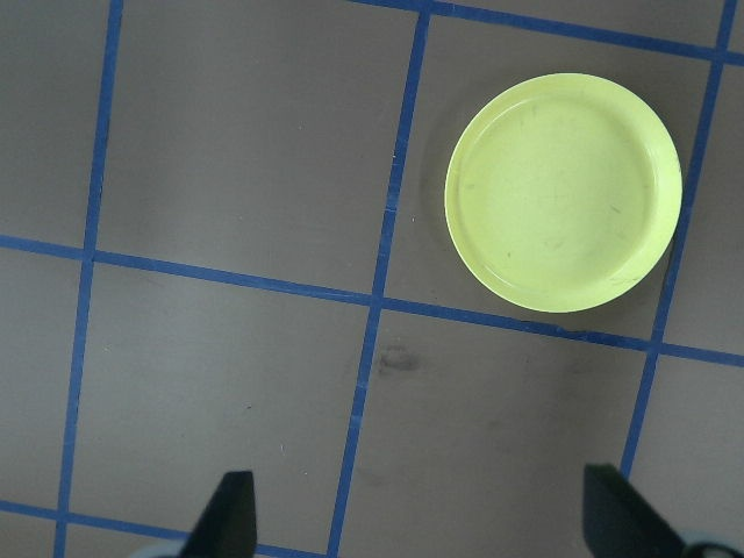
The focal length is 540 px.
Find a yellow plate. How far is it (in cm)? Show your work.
Position in the image: (564, 186)
Edges: (563, 73), (563, 310)
Size in the image = 310 − 73 = 237 px
Real size ≈ 18.4 cm
Distance = focal length × real size / size in the image = 540 × 18.4 / 237 = 41.9 cm
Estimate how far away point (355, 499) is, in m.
0.47
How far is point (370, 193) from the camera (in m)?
0.43
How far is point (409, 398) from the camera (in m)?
0.46
